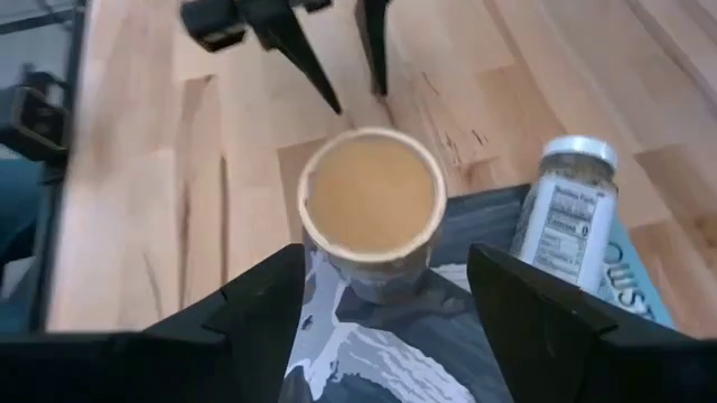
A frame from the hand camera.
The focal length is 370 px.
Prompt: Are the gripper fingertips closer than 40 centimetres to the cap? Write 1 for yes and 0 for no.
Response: 1

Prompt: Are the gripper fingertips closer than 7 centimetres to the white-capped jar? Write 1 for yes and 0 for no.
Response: 0

